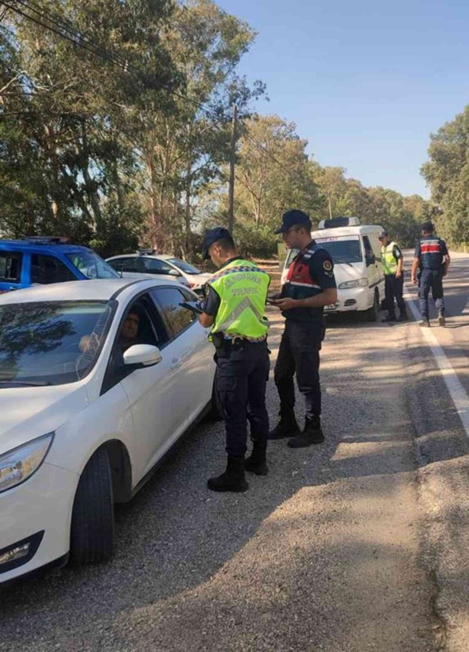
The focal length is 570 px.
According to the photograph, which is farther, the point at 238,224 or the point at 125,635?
the point at 238,224

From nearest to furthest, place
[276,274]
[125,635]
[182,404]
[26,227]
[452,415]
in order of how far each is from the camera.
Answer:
1. [125,635]
2. [182,404]
3. [452,415]
4. [26,227]
5. [276,274]

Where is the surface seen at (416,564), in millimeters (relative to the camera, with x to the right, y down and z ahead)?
(981, 1285, 3086)

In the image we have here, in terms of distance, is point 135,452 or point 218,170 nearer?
point 135,452

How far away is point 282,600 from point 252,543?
0.56 m

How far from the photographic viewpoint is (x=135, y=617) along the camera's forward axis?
274 centimetres

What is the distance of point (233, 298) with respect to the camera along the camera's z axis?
4.02m

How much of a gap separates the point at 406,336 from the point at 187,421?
21.3 ft

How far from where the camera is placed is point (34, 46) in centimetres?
1889

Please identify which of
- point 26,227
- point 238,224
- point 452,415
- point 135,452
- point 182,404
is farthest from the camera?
point 238,224

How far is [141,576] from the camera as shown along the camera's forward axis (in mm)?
3080

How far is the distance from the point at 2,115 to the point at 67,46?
329cm

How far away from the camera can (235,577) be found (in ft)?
9.89

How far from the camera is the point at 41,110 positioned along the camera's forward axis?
18547 mm

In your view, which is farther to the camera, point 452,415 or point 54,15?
point 54,15

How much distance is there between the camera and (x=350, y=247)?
39.4 ft

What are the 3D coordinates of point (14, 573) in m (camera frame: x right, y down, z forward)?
(-1.02, 1.14, 2.64)

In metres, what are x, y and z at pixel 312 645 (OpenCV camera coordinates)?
(0.34, 1.38, 2.48)

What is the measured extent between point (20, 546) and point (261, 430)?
2057mm

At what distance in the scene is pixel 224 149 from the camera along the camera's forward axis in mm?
33188

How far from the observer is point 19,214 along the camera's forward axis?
19.3 m

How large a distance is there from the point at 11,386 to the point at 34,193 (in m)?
16.1

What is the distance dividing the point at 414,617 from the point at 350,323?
31.5 ft
